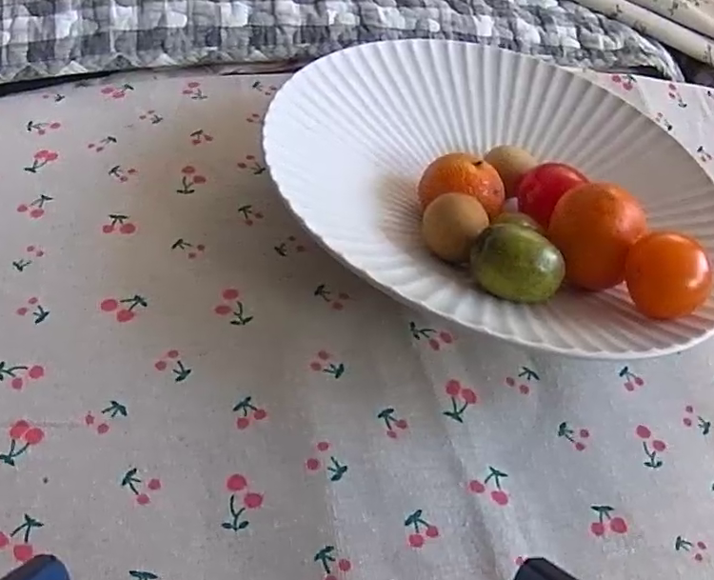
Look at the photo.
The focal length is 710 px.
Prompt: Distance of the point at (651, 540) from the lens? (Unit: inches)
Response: 8.6 inches

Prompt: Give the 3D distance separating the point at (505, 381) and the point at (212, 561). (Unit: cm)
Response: 12.8 centimeters

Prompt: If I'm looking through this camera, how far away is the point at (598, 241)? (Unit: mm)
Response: 259 millimeters

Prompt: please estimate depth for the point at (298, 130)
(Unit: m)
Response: 0.295 meters

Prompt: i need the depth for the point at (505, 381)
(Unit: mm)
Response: 263 millimeters

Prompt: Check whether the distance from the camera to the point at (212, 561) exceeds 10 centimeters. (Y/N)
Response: Y

